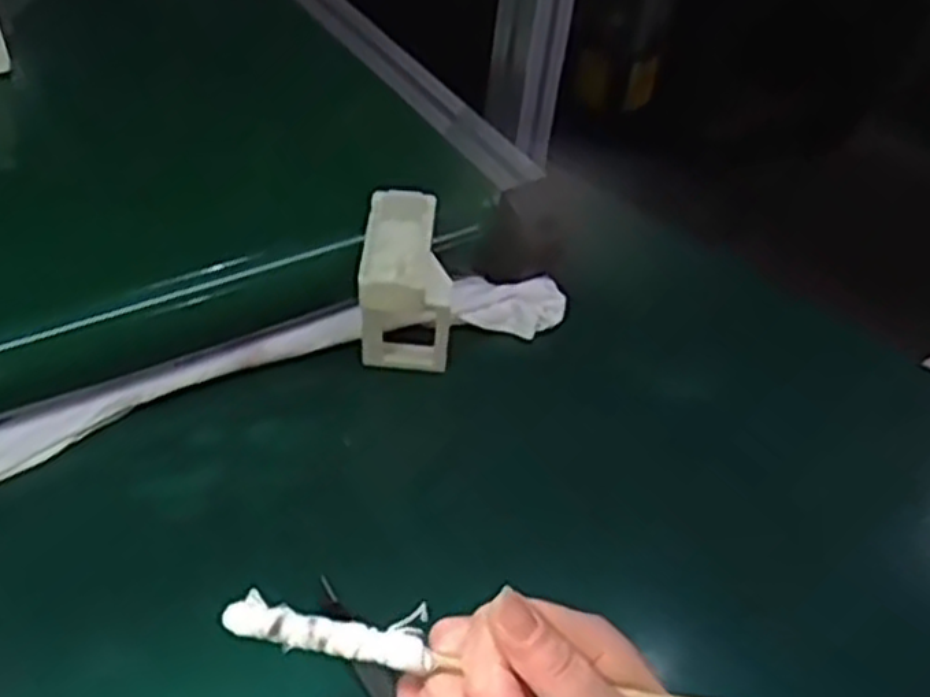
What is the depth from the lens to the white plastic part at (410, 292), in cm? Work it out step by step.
Edges: (404, 189), (404, 369)
Actual size across the view ~ 11.6 cm
Apparent size = 369 - 189 = 180 px
Focal length ~ 970 px
Distance from the camera = focal length * actual size / apparent size = 970 * 11.6 / 180 = 62.5 cm
